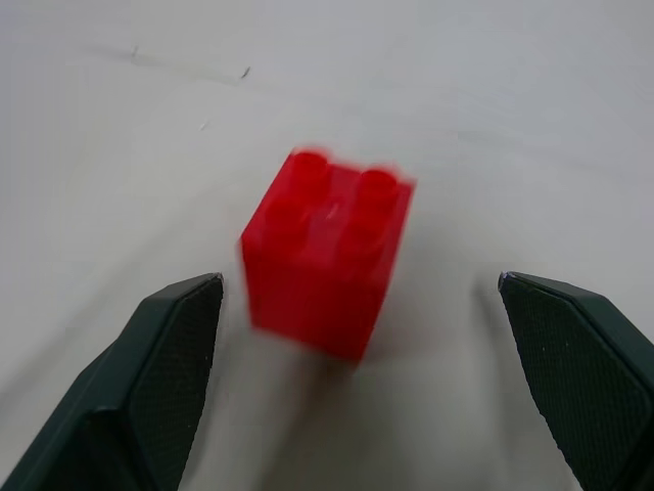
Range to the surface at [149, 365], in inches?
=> 2.4 in
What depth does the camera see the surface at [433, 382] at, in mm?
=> 100 mm
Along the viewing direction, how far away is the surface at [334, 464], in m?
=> 0.088 m
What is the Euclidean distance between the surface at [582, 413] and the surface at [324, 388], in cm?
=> 5.4 cm
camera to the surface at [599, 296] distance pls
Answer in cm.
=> 7.5 cm
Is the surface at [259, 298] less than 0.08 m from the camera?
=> no
